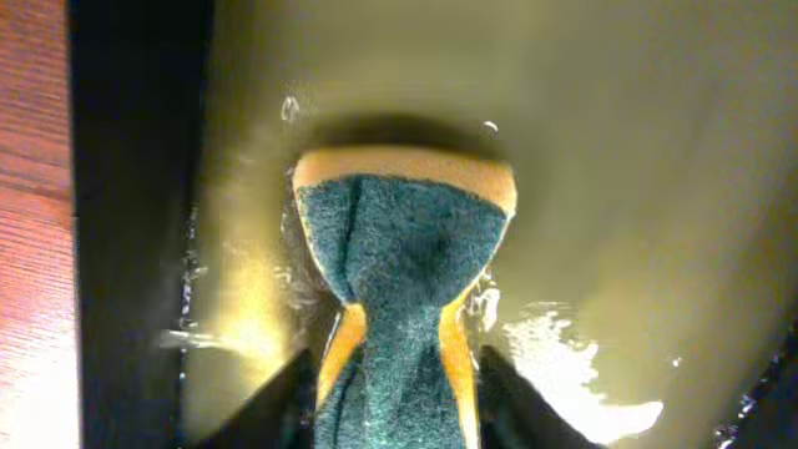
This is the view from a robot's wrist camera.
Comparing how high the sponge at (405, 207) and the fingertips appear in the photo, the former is higher.
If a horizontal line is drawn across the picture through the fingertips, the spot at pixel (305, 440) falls below it.
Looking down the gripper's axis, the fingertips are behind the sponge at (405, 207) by 16 mm.
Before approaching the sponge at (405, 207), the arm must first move 2 mm right and 34 mm up.
